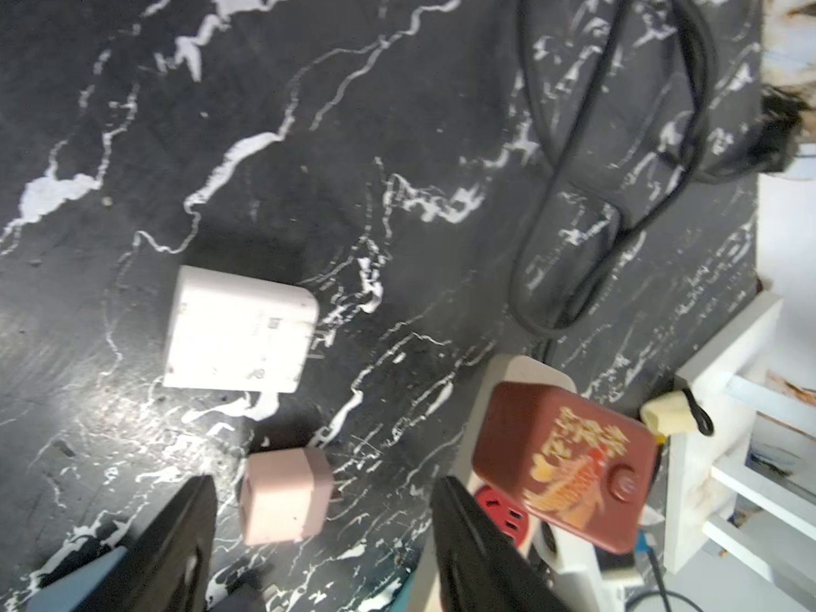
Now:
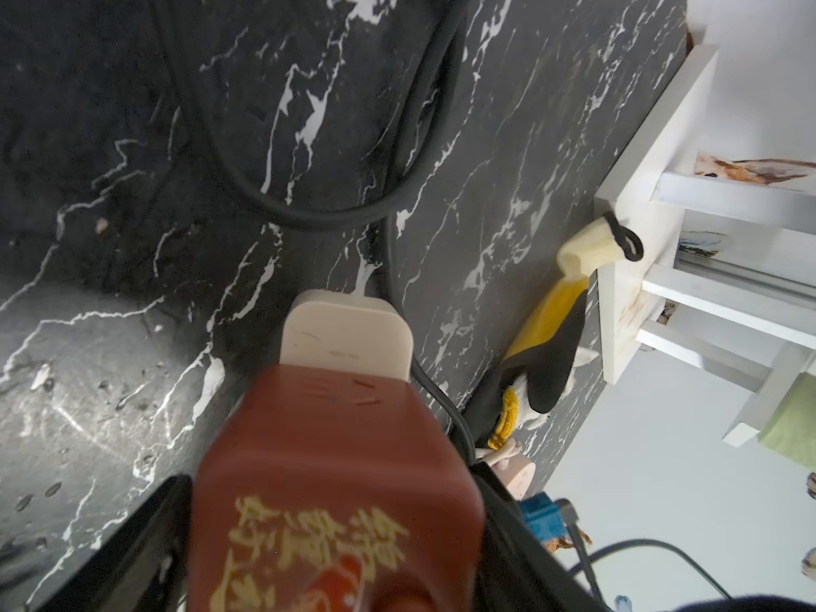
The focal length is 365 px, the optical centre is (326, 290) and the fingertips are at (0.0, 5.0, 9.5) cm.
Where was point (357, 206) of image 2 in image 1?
[548, 328]
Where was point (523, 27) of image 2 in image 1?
[644, 258]
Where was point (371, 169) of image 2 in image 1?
[551, 310]
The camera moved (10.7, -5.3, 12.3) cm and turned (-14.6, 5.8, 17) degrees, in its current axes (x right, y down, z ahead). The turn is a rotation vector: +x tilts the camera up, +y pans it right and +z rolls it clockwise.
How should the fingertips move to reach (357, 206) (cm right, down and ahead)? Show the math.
Match in image 1: (548, 328)
Lens distortion: small
With the camera's turn undone = (548, 328) rotated by (14.6, -5.8, -17) degrees = (494, 176)
Disparity in x = 494 − 357 = 137 px
Pixels from centre = 494 − 326 = 168 px
Depth = (focal length × move right − pixels from centre × move ahead) / disparity = (365 × 10.7 − 168 × 12.3) / 137 = (3905.5 − 2066.4) / 137 = 1839.1 / 137 = 13.4 cm
Right of the camera ≈ 1.1 cm
Down from the camera ≈ -2.9 cm
Offset = (right, down, depth) − fingertips = (1.1, -2.9, 13.4) − (0.0, 5.0, 9.5) = (1.1, -7.9, 3.9) cm
Is that point where the fingertips would close? no
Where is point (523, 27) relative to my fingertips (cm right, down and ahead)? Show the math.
Match in image 1: (644, 258)
Lens distortion: small, but non-square pixels can throw off triangulation
Depth by eye ≈ 17.1 cm
Right of the camera ≈ 9.3 cm
Down from the camera ≈ -11.6 cm
Offset = (right, down, depth) − fingertips = (9.3, -11.6, 17.1) − (0.0, 5.0, 9.5) = (9.3, -16.6, 7.6) cm
Is that point where the fingertips would close? no
